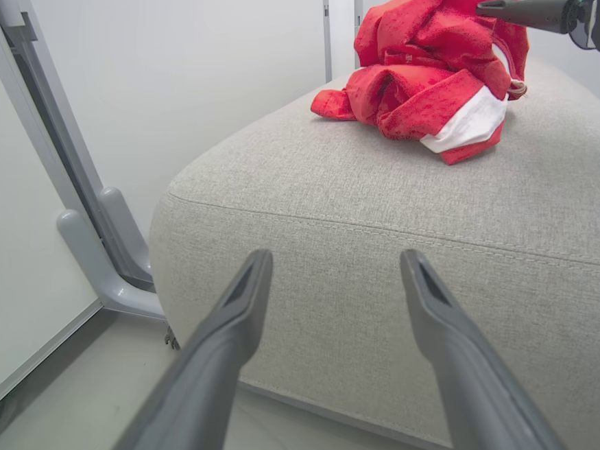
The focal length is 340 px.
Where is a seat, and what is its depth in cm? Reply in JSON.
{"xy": [594, 261], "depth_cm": 22.1}
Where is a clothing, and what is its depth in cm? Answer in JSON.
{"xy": [436, 84], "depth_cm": 28.1}
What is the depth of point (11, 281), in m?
0.444
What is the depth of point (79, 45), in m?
0.481
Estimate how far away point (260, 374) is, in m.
0.375
